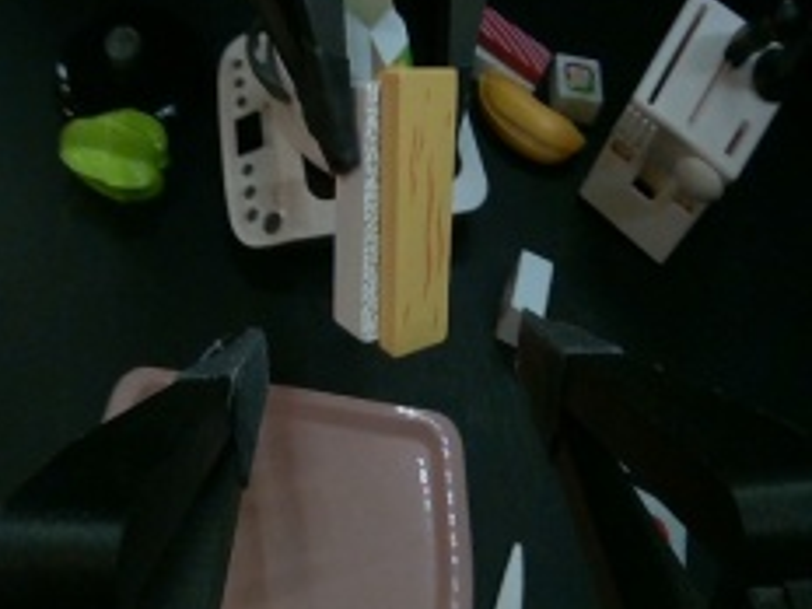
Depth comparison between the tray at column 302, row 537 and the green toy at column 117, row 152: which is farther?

The green toy is the more distant one.

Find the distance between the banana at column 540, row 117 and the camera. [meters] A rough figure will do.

Roughly 0.45m.

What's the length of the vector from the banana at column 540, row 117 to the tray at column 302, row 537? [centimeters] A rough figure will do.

~30cm

